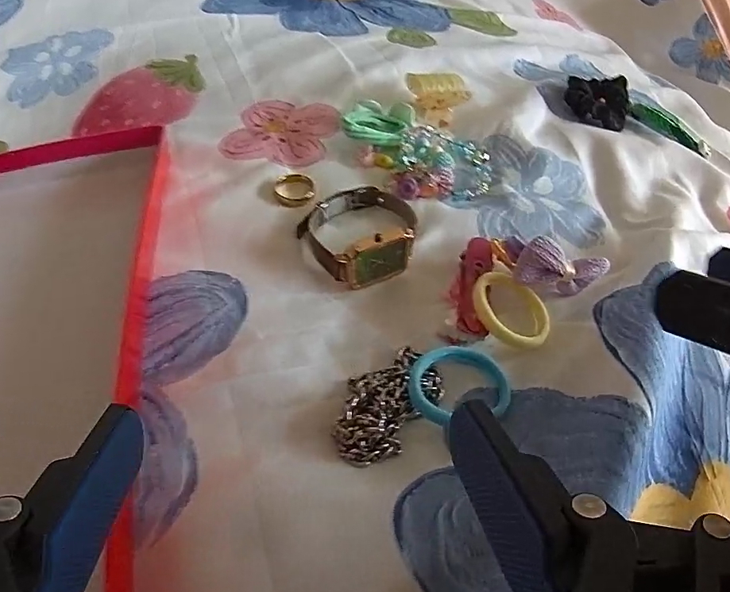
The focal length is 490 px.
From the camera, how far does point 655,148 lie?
0.335 meters

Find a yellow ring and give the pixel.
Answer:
[513, 309]

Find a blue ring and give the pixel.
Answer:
(461,380)

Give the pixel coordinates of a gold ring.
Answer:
(294,190)

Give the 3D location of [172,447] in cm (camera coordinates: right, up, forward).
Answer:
(-7.0, -5.7, 16.6)

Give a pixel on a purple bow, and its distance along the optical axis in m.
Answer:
[556,263], 0.203 m

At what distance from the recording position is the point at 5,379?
17.5 cm

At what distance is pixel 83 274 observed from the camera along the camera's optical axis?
0.725 ft

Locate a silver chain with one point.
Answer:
[373,412]

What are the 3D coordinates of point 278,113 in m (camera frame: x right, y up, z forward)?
(-0.059, 0.128, 0.324)

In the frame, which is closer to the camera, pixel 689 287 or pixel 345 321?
pixel 689 287

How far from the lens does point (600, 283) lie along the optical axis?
0.235 meters

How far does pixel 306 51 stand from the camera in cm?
37.6

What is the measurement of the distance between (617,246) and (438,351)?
0.148 m

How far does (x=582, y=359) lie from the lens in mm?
192

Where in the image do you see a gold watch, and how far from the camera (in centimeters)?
[365, 244], 22.1 centimeters

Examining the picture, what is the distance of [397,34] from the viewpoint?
428mm

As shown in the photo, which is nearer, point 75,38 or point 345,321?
point 345,321

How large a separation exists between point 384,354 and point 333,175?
129mm

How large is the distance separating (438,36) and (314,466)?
1.409 ft

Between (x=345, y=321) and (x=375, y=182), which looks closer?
(x=345, y=321)

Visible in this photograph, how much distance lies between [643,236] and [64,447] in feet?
1.044

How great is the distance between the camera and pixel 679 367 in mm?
197
